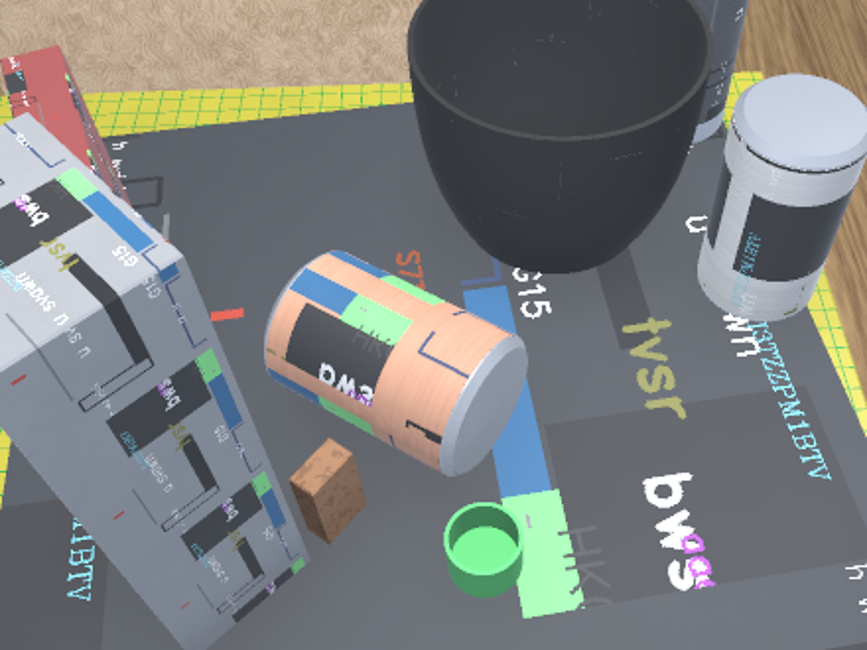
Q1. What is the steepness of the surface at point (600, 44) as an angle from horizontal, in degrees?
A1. 83°

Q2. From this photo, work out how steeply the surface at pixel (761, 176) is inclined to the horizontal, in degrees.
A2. 90°

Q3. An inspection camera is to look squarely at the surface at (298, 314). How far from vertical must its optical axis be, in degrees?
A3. 30°

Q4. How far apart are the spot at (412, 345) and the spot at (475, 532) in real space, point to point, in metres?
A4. 0.09 metres

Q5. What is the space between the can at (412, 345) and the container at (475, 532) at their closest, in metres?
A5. 0.02 metres

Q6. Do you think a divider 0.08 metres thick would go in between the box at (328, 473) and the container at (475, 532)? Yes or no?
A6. No

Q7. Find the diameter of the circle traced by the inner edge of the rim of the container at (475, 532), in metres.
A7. 0.03 metres

